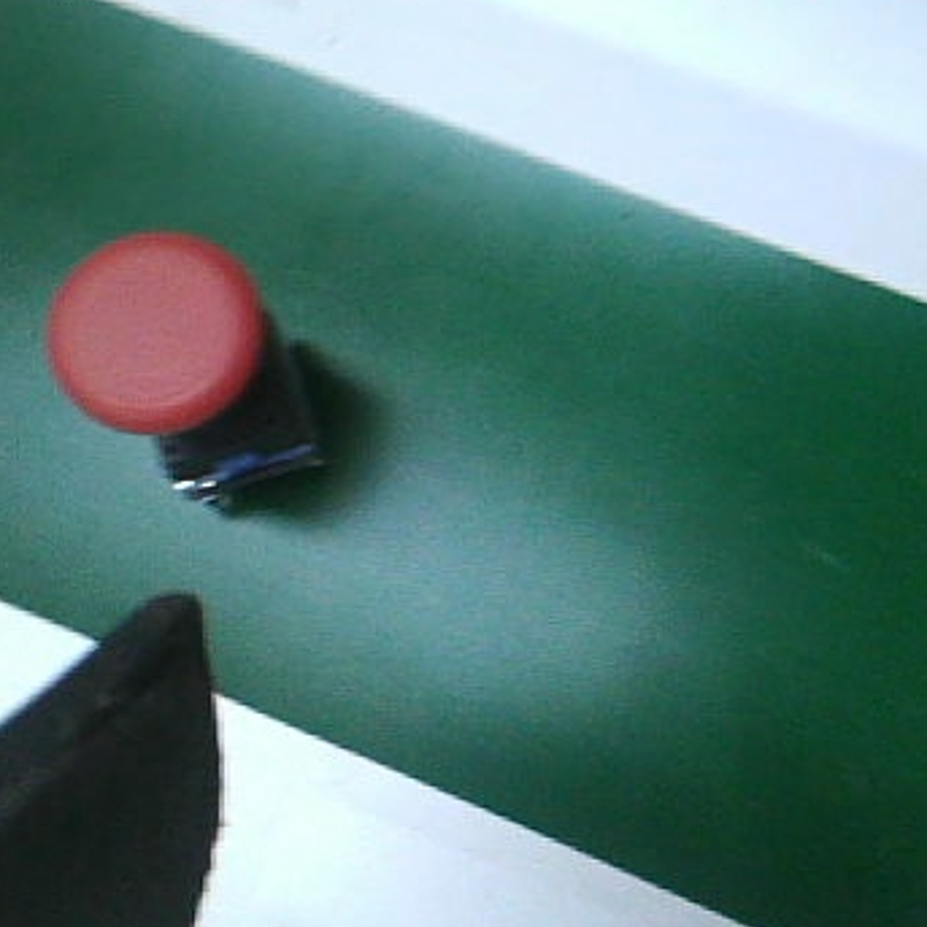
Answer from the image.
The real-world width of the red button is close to 1.4 in.
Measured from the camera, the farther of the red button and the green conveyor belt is the green conveyor belt.
